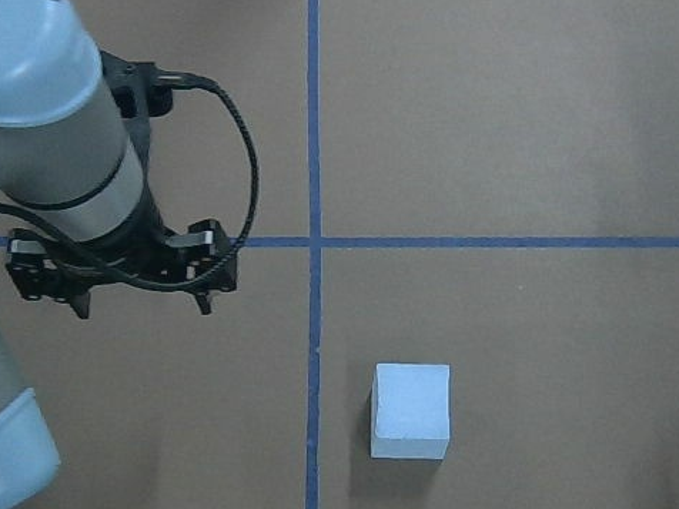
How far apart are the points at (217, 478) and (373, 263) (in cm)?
23.6
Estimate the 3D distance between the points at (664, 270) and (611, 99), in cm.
18.5
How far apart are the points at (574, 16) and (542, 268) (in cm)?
28.3
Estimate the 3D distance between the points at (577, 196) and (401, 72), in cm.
21.1
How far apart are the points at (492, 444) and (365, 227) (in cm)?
22.8
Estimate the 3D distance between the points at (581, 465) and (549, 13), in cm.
46.1
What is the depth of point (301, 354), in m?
0.859
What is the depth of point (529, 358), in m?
0.864
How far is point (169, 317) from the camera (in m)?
0.868
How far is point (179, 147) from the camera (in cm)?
93.1
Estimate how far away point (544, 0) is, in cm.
99.3
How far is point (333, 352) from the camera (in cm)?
86.4
